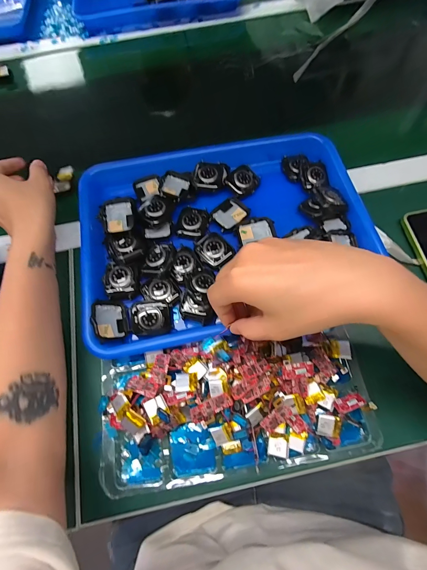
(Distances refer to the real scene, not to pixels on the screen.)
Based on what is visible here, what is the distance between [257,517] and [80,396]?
0.873ft

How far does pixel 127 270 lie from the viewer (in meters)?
0.322

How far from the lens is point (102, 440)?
0.283m

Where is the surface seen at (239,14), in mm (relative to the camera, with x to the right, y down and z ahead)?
(52, -526, 574)

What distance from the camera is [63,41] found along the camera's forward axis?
0.548 metres

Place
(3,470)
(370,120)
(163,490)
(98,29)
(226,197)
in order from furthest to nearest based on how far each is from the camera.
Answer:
1. (370,120)
2. (98,29)
3. (226,197)
4. (163,490)
5. (3,470)

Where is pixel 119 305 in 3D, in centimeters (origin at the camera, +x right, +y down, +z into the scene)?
(-10.2, 2.3, 32.3)

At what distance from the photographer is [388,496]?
428 mm

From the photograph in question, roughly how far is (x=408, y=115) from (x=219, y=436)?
99.1 centimetres

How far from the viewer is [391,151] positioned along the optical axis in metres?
0.916

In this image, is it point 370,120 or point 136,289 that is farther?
point 370,120

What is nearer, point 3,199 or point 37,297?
point 37,297

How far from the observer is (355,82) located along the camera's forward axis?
872 millimetres

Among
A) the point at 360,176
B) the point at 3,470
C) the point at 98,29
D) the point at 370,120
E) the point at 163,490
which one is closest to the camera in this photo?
the point at 3,470

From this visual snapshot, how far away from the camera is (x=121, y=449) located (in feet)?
0.949

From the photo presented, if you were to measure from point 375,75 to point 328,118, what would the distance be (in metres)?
0.163

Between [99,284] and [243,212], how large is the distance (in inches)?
7.38

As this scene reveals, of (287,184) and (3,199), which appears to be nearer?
(3,199)

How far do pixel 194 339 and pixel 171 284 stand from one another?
6.5cm

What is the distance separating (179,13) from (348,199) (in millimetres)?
485

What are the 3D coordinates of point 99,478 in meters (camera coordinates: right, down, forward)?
(-0.107, 0.181, 0.276)

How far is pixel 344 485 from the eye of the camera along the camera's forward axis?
43.3 centimetres

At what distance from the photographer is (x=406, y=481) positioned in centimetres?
61.8
